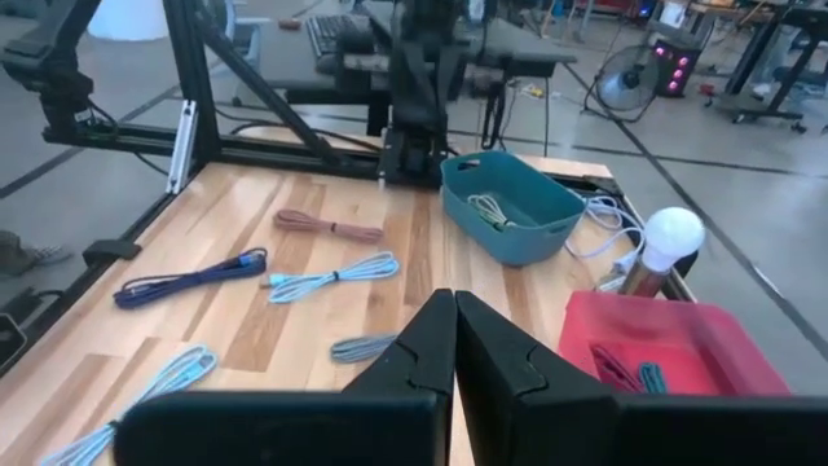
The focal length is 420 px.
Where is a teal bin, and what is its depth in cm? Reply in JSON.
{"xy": [510, 206], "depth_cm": 70.2}
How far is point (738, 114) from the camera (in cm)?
417.2
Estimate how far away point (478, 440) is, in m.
0.081
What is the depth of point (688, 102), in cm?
450.1
